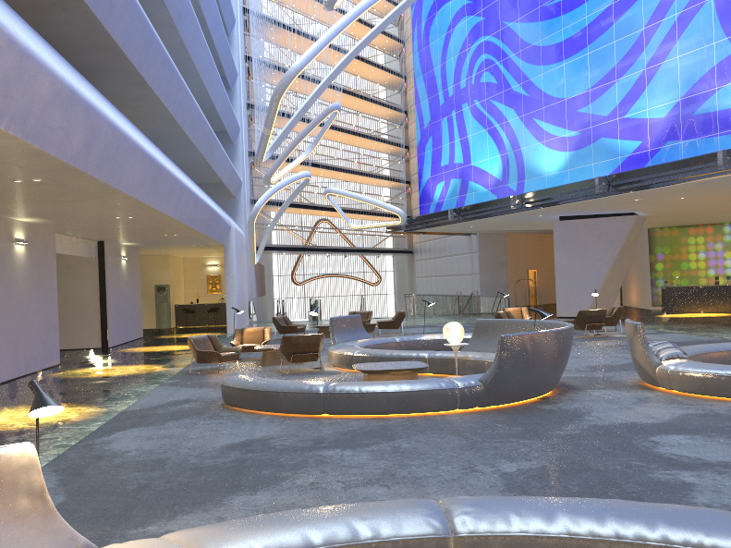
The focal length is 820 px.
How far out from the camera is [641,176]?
79.6 ft

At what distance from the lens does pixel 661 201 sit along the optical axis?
2917 cm

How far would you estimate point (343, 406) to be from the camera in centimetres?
1055

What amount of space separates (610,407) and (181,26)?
15.7 meters

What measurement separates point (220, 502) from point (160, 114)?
18.0m

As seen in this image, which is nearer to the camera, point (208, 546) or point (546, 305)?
point (208, 546)

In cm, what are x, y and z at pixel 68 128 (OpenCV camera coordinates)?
(-368, -180, 1000)

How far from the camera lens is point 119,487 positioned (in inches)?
284

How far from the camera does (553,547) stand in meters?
4.44

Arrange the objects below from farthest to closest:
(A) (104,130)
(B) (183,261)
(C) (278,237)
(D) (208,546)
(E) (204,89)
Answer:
(C) (278,237), (B) (183,261), (E) (204,89), (A) (104,130), (D) (208,546)

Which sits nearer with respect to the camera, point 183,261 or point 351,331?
point 351,331

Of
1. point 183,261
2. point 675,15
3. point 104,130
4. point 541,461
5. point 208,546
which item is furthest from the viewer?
point 183,261

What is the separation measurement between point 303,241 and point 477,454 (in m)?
40.4

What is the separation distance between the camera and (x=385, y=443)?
29.1ft

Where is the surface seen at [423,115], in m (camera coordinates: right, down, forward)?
(2.87, -7.89, 40.90)

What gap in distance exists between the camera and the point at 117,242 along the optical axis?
2732 centimetres

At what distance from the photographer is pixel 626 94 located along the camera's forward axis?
88.8ft

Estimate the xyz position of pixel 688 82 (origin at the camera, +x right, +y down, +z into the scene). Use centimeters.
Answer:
(944, -561, 2457)

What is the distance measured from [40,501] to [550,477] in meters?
4.49

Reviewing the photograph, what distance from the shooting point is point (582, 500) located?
483 centimetres

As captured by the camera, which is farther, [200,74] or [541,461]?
[200,74]

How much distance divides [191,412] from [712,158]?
1611cm

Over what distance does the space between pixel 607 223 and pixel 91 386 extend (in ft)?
76.9
